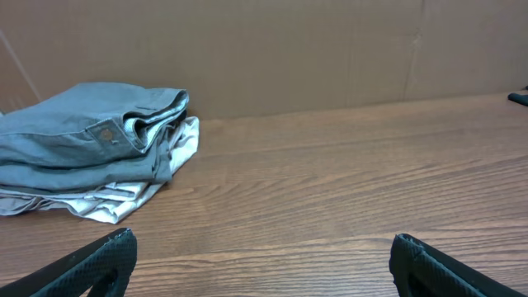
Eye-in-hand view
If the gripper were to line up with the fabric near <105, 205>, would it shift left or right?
Left
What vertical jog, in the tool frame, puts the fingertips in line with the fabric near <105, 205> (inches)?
5.9 inches down
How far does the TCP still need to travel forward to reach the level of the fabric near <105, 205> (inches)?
8.4 inches
